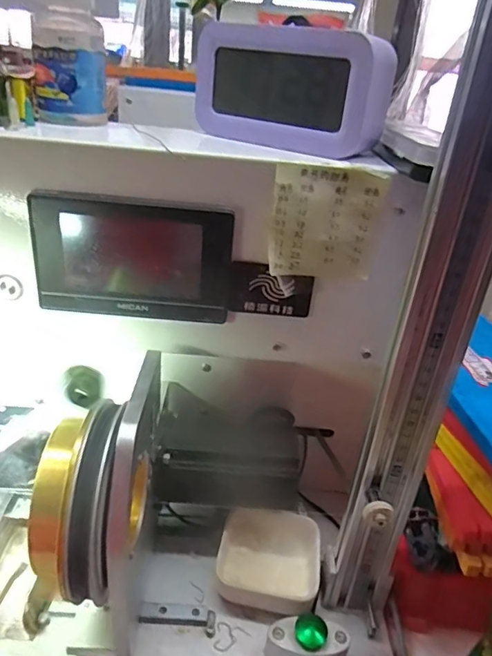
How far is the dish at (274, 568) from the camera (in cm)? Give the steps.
Edges: (267, 509), (267, 612)
True span ≈ 8.5 cm
Apparent span = 612 − 509 = 103 px
Focal length ≈ 510 px
Distance from the camera = focal length × true span / apparent span = 510 × 8.5 / 103 = 42.1 cm
